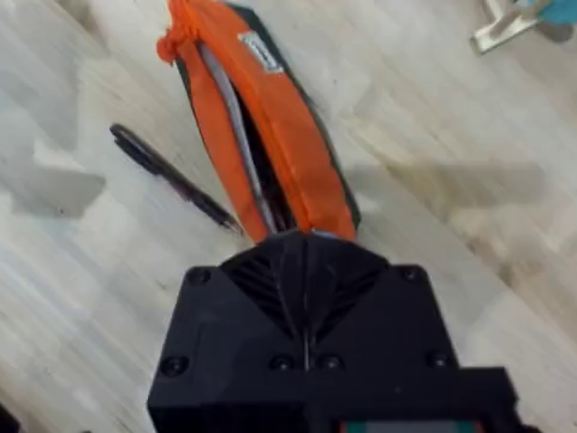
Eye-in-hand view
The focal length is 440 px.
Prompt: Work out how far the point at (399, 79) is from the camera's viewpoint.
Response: roughly 0.357 m

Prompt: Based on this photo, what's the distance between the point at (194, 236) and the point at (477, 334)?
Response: roughly 0.257 m

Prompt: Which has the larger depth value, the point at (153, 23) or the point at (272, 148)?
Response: the point at (153, 23)

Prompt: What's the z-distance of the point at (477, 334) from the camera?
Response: roughly 0.368 m

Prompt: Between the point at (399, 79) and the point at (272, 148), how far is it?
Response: roughly 0.148 m

